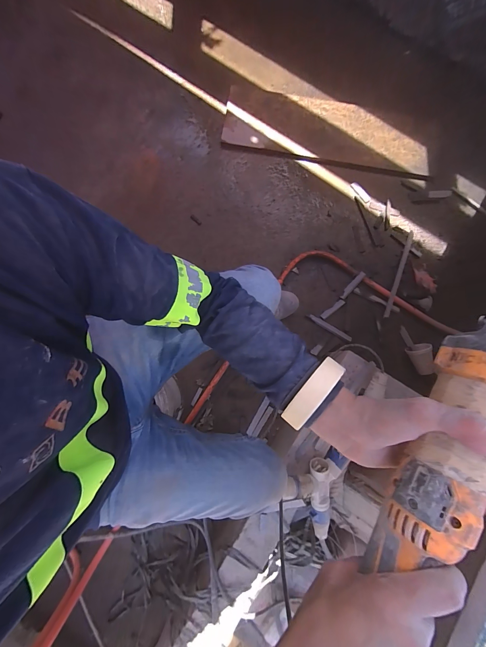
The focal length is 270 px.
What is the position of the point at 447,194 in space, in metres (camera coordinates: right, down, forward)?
(0.834, -0.526, 1.103)

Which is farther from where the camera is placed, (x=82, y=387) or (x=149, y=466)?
(x=149, y=466)

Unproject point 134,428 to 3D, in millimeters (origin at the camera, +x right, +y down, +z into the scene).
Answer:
(-180, 175, 449)

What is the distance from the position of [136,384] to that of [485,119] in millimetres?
1491

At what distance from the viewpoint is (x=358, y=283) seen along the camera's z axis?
3.314 ft

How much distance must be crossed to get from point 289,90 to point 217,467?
1438 mm

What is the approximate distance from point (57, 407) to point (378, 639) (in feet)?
0.97

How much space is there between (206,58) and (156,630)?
214.4cm

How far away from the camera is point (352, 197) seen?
3.569 feet

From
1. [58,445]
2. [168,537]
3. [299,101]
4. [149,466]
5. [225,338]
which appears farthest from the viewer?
[299,101]

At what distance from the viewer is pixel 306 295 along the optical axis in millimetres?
1019

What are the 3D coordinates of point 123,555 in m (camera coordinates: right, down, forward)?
(-0.386, 0.749, 0.869)

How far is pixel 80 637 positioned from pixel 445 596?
45.30 inches

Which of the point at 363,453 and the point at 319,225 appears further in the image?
the point at 319,225

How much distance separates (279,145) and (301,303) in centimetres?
66.1

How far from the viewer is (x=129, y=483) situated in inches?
17.93

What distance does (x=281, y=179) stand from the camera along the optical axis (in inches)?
42.20

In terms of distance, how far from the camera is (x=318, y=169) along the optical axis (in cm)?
109.7

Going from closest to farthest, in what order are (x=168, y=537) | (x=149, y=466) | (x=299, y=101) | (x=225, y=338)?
(x=225, y=338), (x=149, y=466), (x=168, y=537), (x=299, y=101)

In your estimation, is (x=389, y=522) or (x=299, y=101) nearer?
(x=389, y=522)

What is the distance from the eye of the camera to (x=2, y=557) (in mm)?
173

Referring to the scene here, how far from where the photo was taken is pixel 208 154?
3.589 ft

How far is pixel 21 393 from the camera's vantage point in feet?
0.59
